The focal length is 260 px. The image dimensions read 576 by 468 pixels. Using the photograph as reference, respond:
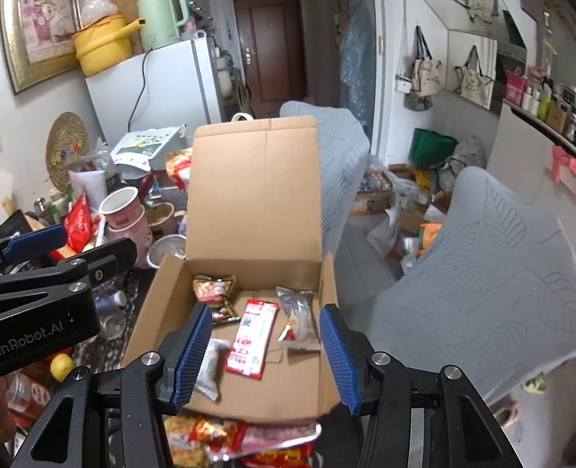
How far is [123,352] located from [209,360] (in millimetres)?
196

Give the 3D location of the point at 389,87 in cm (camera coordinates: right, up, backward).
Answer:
(72.7, 101.2, -146.7)

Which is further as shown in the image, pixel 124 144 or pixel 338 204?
pixel 124 144

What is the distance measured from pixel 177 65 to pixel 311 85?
2.87 m

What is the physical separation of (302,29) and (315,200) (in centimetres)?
360.4

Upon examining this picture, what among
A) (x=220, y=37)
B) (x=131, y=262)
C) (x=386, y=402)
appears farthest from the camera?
(x=220, y=37)

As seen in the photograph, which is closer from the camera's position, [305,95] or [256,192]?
[256,192]

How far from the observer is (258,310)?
1.359 ft

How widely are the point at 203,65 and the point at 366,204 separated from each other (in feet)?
4.27

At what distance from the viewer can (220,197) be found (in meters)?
0.41

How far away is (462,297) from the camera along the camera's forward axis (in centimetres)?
43.2

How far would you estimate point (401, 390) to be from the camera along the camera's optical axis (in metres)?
0.06

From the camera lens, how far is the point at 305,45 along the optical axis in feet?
9.09

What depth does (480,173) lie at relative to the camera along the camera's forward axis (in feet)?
1.32

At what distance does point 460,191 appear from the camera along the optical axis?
1.445 feet

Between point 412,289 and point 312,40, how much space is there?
321.4cm

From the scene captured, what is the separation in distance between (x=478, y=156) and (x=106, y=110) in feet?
6.89

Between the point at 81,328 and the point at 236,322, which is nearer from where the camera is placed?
the point at 81,328

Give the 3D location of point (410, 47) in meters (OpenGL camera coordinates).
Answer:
(0.879, 1.276, -1.261)

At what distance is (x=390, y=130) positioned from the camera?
1.72 meters

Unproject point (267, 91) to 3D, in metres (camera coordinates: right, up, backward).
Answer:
(-0.255, 2.083, -3.309)

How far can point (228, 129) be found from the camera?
425 mm

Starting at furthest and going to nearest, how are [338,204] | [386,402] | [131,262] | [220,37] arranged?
[220,37] > [338,204] > [131,262] > [386,402]
